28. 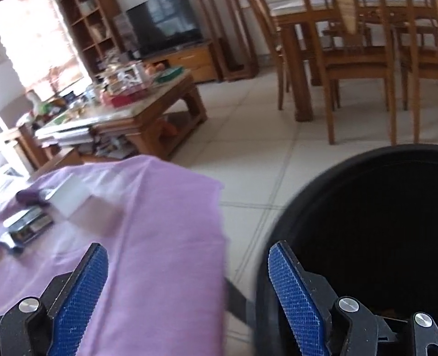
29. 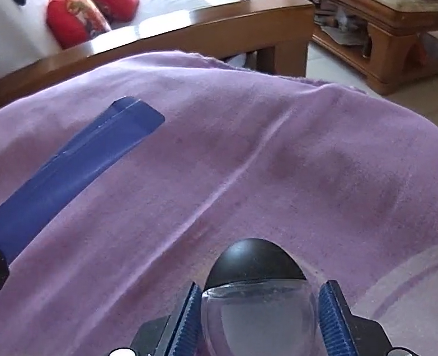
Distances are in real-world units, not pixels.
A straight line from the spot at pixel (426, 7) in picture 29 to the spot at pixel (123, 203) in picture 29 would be 1.52 metres long.
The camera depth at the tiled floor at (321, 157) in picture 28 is 1.49 metres.
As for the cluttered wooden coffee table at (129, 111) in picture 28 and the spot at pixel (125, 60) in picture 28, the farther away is the spot at pixel (125, 60) in picture 28.
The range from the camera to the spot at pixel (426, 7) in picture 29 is 1.13 metres.
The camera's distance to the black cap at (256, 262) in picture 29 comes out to 0.12 metres.
